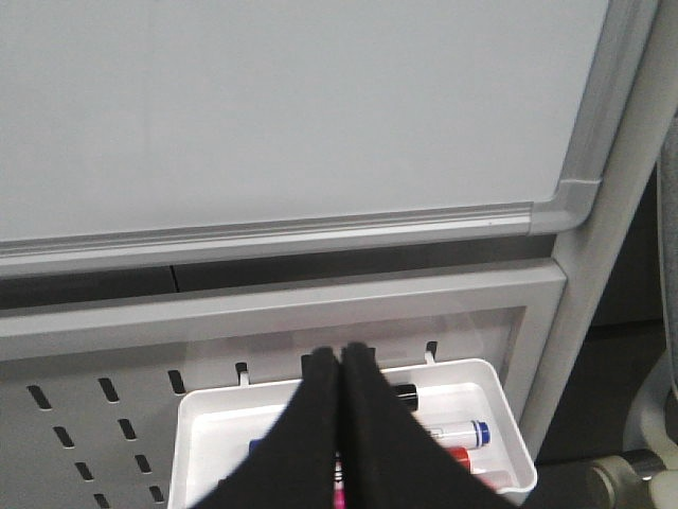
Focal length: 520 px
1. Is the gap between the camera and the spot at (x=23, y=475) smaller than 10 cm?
No
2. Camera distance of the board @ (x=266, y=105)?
About 21.3 cm
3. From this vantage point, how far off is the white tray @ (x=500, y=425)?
About 31.8 cm
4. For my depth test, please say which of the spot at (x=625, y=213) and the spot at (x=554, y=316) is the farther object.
The spot at (x=554, y=316)
